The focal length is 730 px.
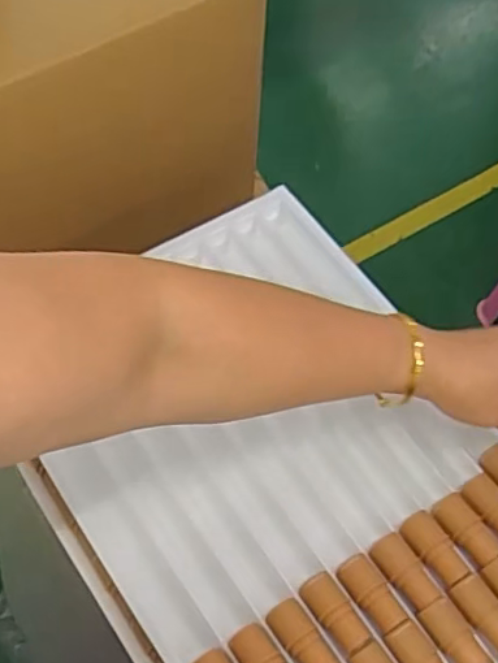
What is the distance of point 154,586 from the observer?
1.613ft

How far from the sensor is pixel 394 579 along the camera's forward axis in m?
0.48

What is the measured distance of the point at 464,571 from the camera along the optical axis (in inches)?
19.06

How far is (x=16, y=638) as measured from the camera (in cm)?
94.0

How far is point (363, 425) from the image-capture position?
575 mm

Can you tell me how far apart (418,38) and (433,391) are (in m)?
1.42

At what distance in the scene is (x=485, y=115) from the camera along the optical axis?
162.5 centimetres

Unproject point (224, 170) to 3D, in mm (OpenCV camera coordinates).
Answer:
(-24, -150, 793)

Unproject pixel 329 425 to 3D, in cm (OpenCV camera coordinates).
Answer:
(6.4, 7.9, 57.3)

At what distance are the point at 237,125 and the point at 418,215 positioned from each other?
2.420 feet

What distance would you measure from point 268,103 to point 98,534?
1.32 meters

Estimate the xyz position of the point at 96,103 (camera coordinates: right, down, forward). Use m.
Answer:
(-0.135, -0.191, 0.720)

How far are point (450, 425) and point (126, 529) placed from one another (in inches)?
10.44

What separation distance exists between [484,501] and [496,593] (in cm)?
6.9

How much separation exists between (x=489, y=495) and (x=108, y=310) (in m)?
0.35

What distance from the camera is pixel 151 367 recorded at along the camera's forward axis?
0.33 metres

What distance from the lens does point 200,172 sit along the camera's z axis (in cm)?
78.6

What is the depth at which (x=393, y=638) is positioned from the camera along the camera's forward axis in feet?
1.50

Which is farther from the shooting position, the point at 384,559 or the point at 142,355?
the point at 384,559
